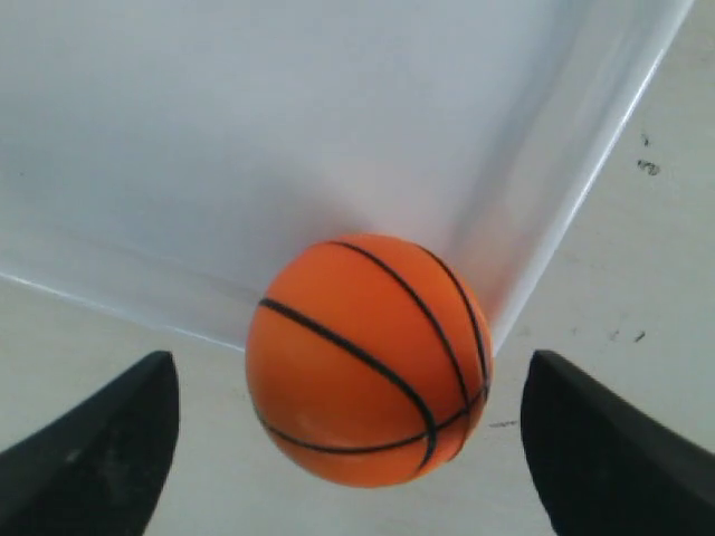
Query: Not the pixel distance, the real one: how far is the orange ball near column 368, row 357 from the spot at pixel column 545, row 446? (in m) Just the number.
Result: 0.039
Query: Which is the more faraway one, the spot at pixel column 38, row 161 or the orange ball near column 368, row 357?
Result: spot at pixel column 38, row 161
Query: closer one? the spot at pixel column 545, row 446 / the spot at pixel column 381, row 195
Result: spot at pixel column 545, row 446
